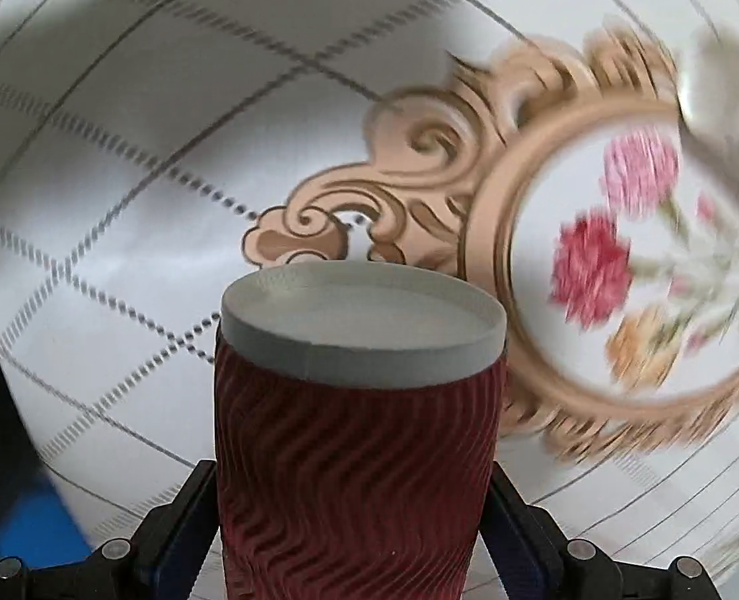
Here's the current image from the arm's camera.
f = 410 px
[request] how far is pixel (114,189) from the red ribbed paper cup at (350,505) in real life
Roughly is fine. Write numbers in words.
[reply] Sixteen centimetres
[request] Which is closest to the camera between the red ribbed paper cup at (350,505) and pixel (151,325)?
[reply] The red ribbed paper cup at (350,505)
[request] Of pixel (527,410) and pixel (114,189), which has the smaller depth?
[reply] Pixel (114,189)
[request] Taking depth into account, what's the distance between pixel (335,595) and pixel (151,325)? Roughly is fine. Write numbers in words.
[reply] Fourteen centimetres
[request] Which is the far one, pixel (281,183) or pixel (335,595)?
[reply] Pixel (281,183)
